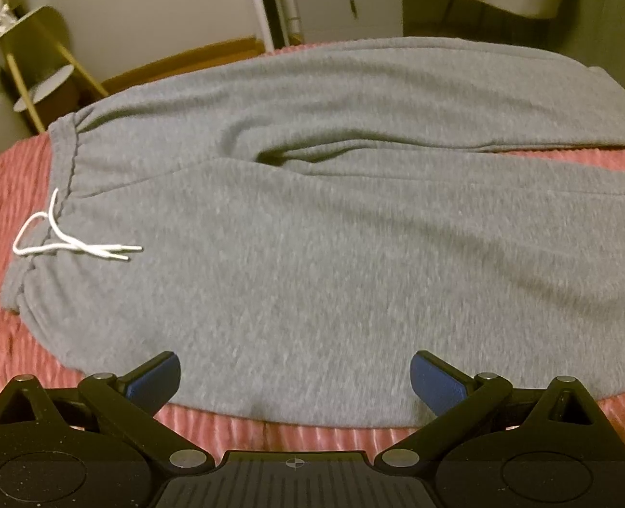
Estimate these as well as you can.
<question>Is the spot at (490, 67) out past 30 centimeters from the camera? Return a boolean.</question>
<answer>True</answer>
<question>For this image, determine the depth of the drawstring at (71, 245). Round it.</question>
<answer>29 centimeters</answer>
<question>Could you estimate how far the spot at (495, 324) is from the camera? Round it.</question>
<answer>22 centimeters</answer>
<question>From where the camera stands, is the spot at (332, 90) or the spot at (137, 16) closer?</question>
<answer>The spot at (332, 90)</answer>
